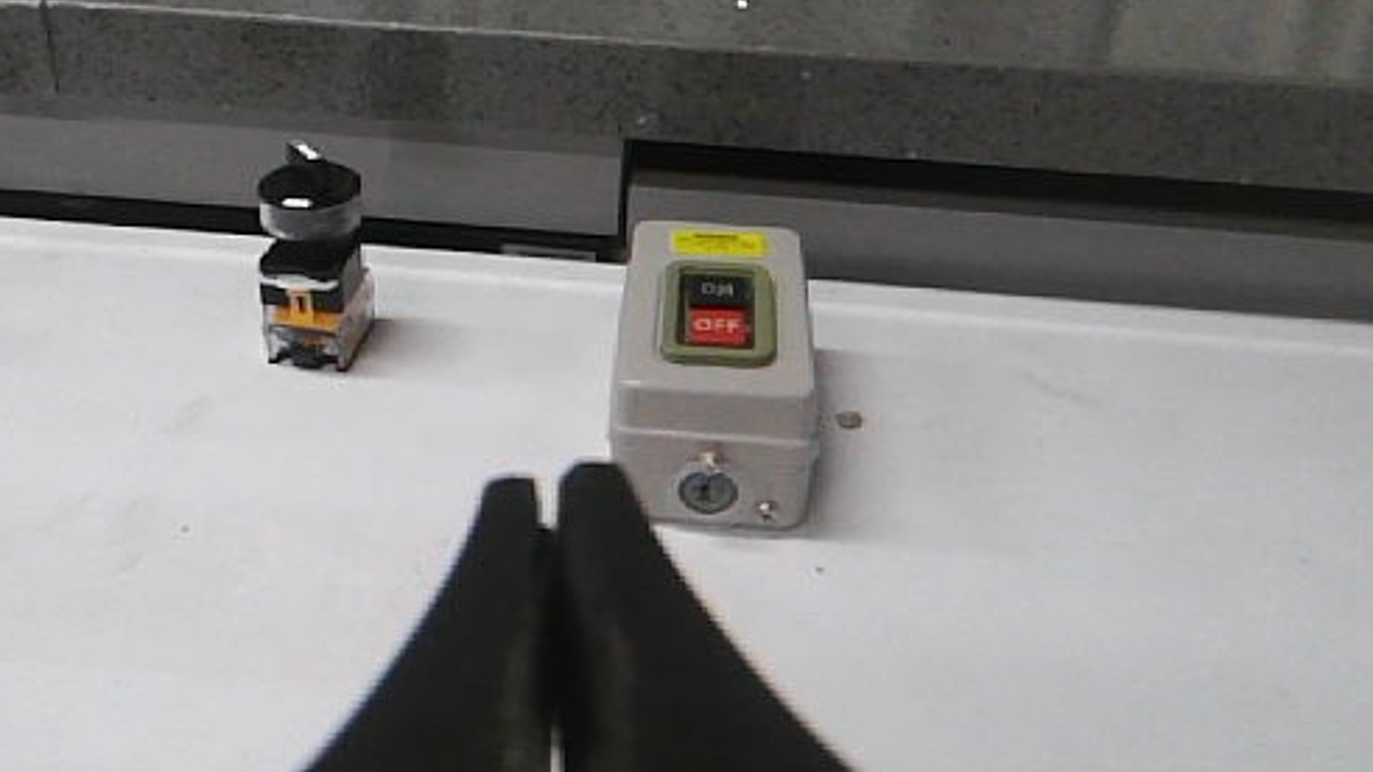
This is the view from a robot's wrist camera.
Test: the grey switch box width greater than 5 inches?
No.

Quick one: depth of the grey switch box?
Approx. 15.2 inches.

